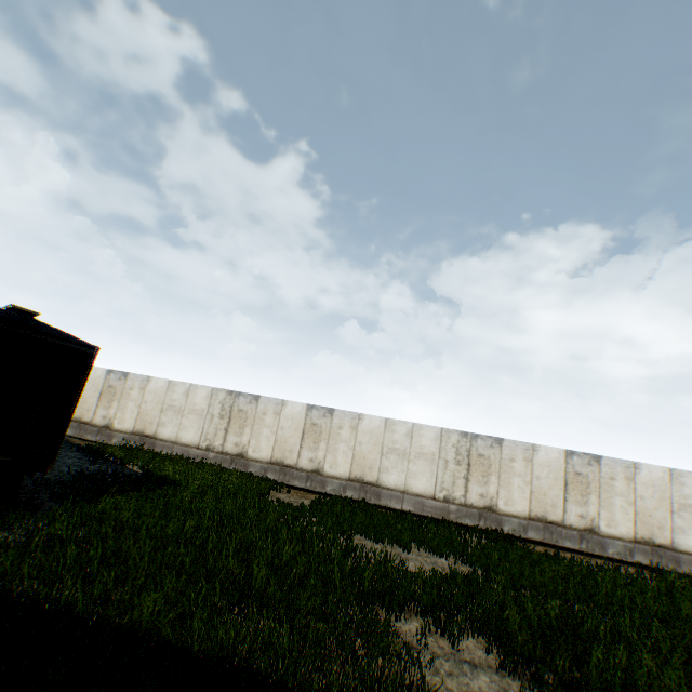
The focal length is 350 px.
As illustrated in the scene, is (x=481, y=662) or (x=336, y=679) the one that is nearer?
(x=336, y=679)

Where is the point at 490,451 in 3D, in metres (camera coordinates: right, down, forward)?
(6.05, 4.42, 14.49)

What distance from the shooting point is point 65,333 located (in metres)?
8.59

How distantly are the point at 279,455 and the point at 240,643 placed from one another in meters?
11.1

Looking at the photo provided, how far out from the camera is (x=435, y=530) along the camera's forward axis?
39.0ft

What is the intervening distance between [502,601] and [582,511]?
8.31 m

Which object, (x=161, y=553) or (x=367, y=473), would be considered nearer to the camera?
(x=161, y=553)

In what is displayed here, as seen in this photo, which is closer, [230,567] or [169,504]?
[230,567]

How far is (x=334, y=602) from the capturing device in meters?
6.43

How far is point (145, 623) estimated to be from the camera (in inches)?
184

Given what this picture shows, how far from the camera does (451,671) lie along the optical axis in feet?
17.3

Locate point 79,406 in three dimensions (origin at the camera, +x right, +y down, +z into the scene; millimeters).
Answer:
(-13830, 3114, 17953)

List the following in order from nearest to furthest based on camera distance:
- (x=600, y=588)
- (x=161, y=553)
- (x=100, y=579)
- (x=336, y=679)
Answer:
(x=336, y=679), (x=100, y=579), (x=161, y=553), (x=600, y=588)

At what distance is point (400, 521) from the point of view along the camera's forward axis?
12453 mm

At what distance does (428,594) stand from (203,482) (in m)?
8.42

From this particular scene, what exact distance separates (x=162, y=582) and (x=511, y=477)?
511 inches

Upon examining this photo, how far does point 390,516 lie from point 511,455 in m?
5.89

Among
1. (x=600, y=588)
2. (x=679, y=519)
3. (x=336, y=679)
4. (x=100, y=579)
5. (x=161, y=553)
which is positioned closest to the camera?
(x=336, y=679)

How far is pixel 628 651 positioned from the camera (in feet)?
19.5

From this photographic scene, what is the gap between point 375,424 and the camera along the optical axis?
609 inches

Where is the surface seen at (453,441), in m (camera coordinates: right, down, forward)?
(4.60, 4.09, 14.80)

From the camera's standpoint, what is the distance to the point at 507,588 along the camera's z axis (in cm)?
789

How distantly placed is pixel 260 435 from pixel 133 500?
736 centimetres
